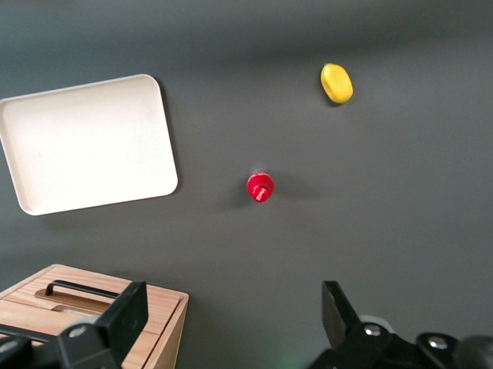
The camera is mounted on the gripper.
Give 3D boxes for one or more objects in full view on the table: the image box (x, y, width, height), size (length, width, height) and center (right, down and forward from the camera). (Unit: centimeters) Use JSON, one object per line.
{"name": "red bottle", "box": [246, 170, 29, 33], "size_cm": [5.5, 5.2, 8.6], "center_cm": [2.9, 0.0, 62.1]}
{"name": "yellow lemon", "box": [320, 64, 34, 40], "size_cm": [8.4, 5.4, 3.6], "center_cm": [18.5, -21.1, 61.4]}

